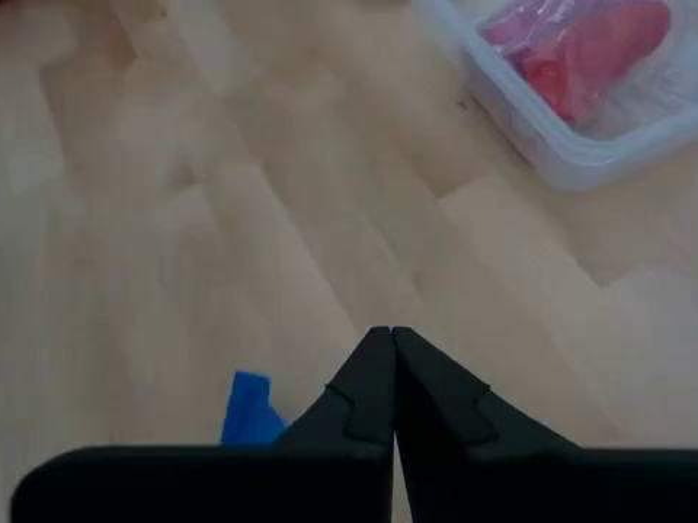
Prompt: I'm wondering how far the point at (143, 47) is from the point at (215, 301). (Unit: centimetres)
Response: ~26.6 cm

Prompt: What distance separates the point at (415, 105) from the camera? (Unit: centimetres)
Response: ~34.3 cm

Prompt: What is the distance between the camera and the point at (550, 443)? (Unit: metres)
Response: ~0.057 m

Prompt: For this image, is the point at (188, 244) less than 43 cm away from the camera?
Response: Yes

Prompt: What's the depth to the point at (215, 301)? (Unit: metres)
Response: ~0.294 m

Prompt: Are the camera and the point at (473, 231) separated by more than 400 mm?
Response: No

